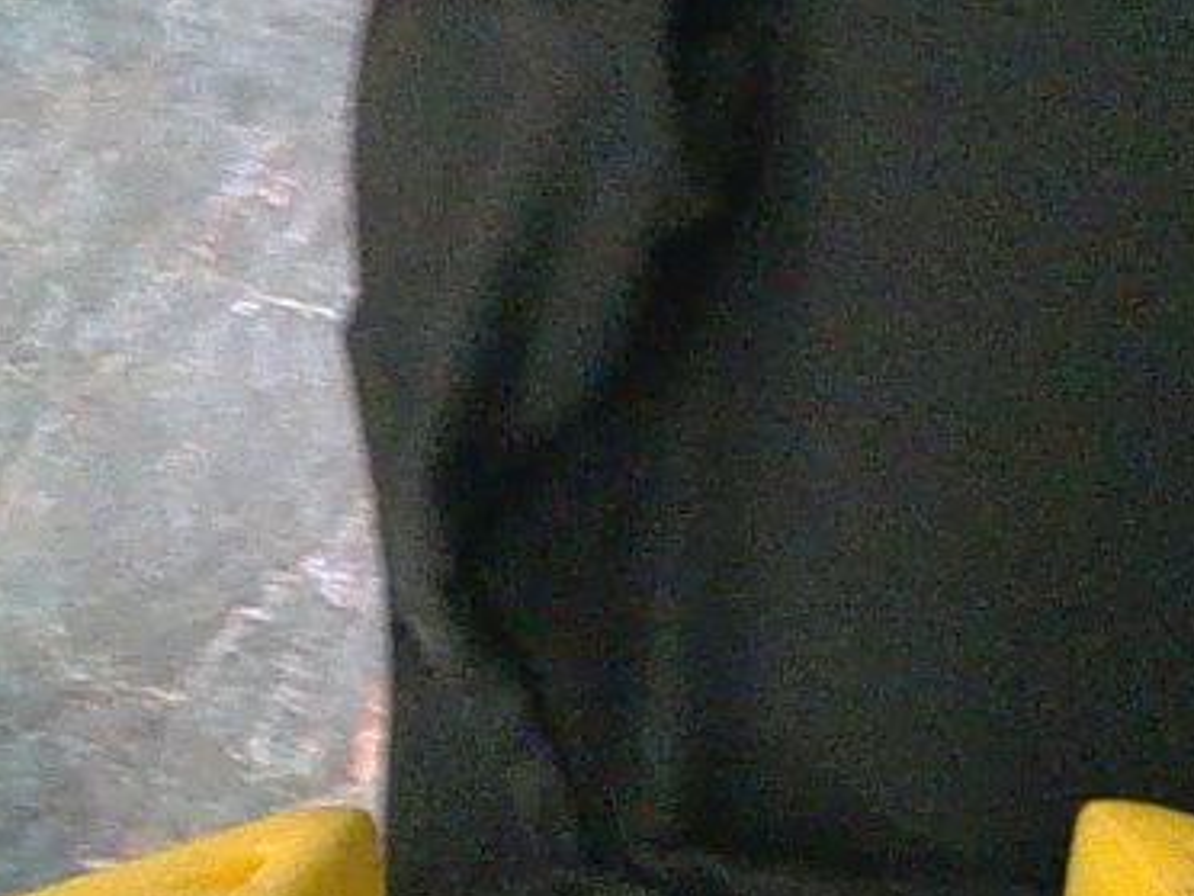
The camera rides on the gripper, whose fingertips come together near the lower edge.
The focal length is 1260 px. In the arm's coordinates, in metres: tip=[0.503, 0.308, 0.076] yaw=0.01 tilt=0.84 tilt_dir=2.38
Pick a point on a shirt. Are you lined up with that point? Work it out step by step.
Shirt: at (1028, 274)
Going straight down, the gripper lands at: (1021, 759)
Error right in the image ≈ 0.002 m
Error up in the image ≈ 0.051 m
Image right, in the arm's axes = (cos(yaw), sin(yaw)) = (cos(0.01), sin(0.01)) = (1.000, 0.010)
Image up, in the arm's axes = (-sin(yaw), cos(yaw)) = (-0.010, 1.000)
Move = error right * image right + error up * image up = 0.002 * (1.000, 0.010) + 0.051 * (-0.010, 1.000) = (0.001, 0.051) m
Target = tip + move = (0.503, 0.308) + (0.001, 0.051) = (0.504, 0.359) m
Distance to move = sqrt(0.001^2 + 0.051^2) = 0.051 m
Lined up (within 0.02 m)? 0.051 >= 0.02, so no
